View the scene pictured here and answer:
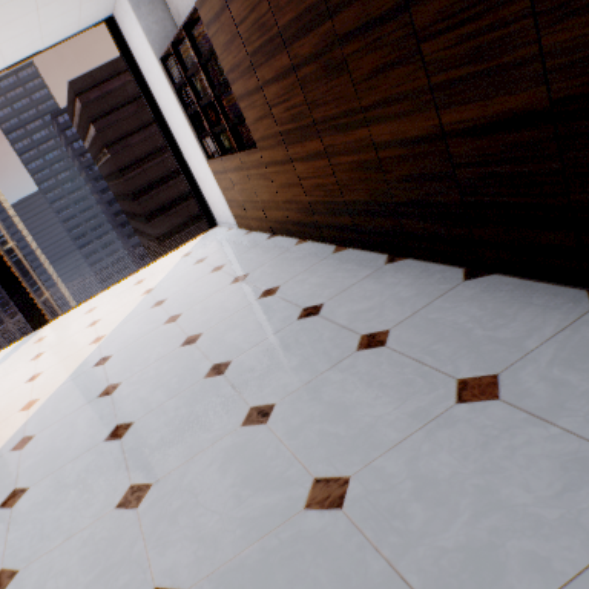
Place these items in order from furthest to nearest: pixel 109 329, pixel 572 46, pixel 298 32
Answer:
pixel 109 329, pixel 298 32, pixel 572 46

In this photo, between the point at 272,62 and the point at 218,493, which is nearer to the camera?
the point at 218,493

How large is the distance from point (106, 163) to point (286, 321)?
68.9 m

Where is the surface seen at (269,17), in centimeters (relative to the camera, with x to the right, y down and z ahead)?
(-19, -180, 343)

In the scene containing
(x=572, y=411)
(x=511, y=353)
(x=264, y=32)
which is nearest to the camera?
(x=572, y=411)

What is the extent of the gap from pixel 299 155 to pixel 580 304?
7.94ft

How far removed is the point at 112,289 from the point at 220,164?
2442 millimetres

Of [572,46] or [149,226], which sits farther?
[149,226]

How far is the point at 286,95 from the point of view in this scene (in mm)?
3772

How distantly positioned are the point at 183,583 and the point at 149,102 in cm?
654

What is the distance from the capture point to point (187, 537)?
6.26ft

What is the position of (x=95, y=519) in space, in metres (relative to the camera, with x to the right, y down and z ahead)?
(-0.99, 1.12, 2.25)

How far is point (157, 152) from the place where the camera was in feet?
198

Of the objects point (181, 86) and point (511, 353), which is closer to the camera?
point (511, 353)

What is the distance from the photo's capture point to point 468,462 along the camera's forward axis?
175 cm

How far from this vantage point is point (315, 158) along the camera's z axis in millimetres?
3887

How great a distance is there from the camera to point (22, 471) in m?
3.01

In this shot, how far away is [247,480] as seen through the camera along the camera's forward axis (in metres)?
2.09

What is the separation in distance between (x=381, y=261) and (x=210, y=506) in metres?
2.23

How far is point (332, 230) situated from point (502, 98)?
83.4 inches

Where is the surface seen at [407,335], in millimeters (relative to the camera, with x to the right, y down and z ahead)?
(574, 227, 2653)

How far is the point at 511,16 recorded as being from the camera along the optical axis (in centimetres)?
205

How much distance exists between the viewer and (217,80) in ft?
16.1
